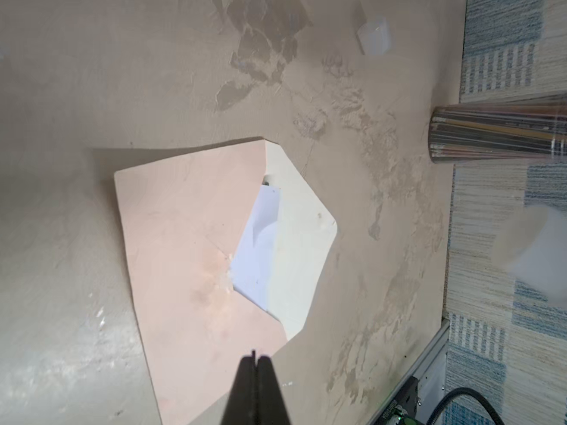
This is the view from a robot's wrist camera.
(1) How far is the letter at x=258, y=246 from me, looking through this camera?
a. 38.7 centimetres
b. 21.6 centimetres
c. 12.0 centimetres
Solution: b
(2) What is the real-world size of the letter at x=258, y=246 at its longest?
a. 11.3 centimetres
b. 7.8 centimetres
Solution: b
